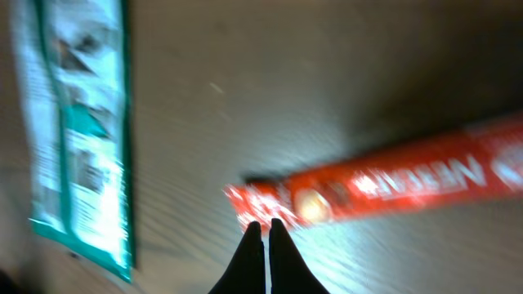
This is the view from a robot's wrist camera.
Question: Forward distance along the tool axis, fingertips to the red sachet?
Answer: 2.3 cm.

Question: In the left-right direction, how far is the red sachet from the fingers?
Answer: Right: 8.0 cm.

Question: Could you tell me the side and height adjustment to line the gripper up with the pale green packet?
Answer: Left: 14.0 cm, then up: 6.6 cm.

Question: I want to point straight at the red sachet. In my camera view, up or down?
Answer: Up.

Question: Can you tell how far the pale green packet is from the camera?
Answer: 19.3 cm.

